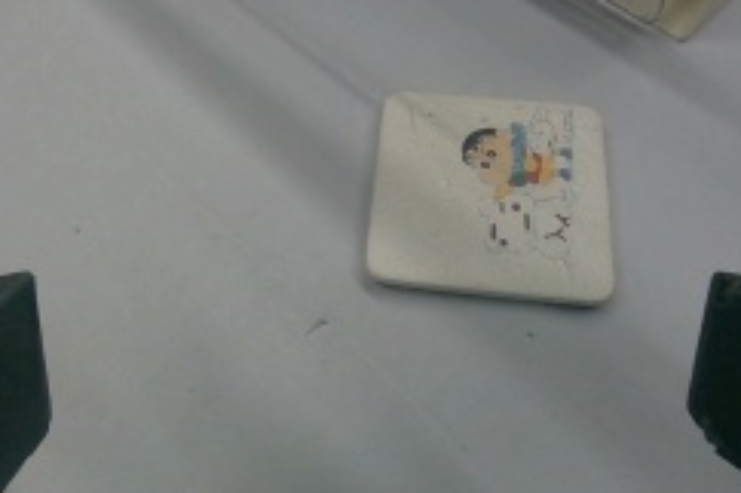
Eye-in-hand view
Q: More than 10 centimetres wide: is that true of the tile at <494, 203>? Format: JSON
A: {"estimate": false}
Q: The tile at <494, 203> — depth in centimetres? Format: JSON
A: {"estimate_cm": 16.5}
